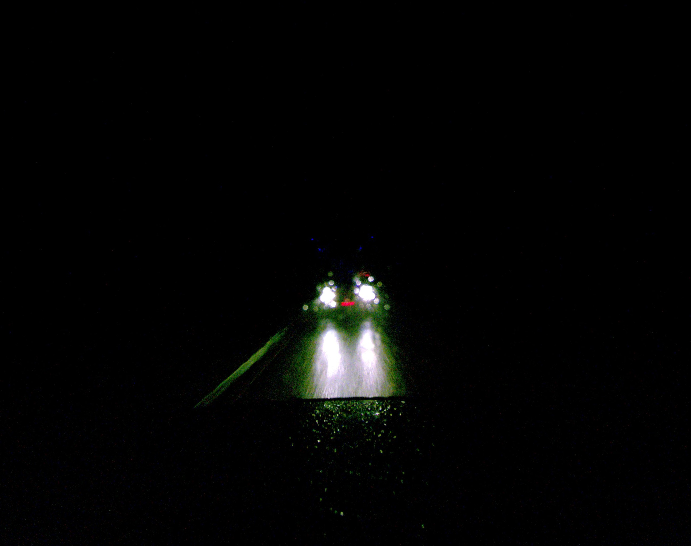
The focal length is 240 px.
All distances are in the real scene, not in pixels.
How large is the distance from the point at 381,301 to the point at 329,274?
214 feet

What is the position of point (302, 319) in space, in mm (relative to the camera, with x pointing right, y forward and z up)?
(-1685, 9328, -1667)

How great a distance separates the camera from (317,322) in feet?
28.4

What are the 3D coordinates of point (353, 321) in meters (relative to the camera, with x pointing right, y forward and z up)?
(0.22, 8.72, -1.64)

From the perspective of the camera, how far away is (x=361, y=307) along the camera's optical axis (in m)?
9.91

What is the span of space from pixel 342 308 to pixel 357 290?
1.64 meters

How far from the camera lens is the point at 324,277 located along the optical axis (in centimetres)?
6570

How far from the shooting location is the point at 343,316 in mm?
9843

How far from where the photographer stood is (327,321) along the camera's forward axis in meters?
8.93

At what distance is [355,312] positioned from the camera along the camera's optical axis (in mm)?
9476

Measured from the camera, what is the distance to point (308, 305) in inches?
515

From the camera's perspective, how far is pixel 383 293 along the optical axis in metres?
19.4

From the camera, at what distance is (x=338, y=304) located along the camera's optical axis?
9.30 metres

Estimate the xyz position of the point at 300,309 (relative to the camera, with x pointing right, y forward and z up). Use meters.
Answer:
(-2.29, 11.84, -1.62)
